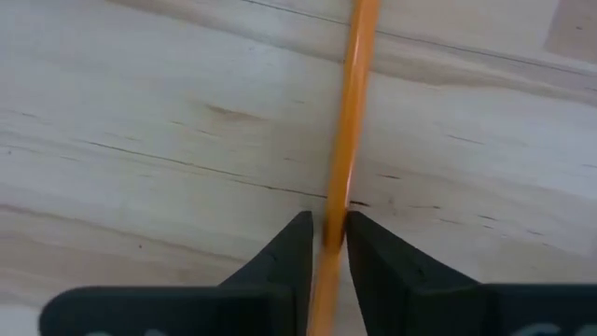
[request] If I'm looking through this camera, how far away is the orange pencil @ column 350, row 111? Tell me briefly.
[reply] 97mm.
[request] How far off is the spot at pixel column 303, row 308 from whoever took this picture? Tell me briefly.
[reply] About 73mm.
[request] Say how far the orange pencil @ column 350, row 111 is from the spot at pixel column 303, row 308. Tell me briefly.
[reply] roughly 59mm
